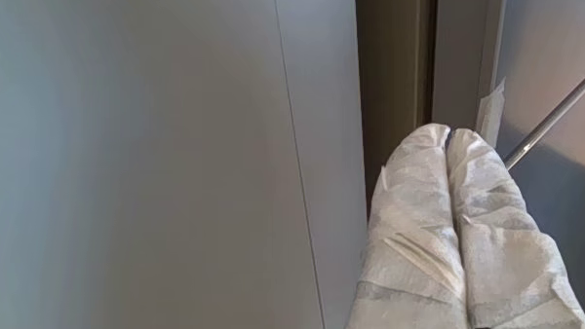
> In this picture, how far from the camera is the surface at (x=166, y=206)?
Approx. 33.6 cm
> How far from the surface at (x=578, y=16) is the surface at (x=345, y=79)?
Approx. 22.2 cm
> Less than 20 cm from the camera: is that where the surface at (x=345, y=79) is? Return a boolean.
False
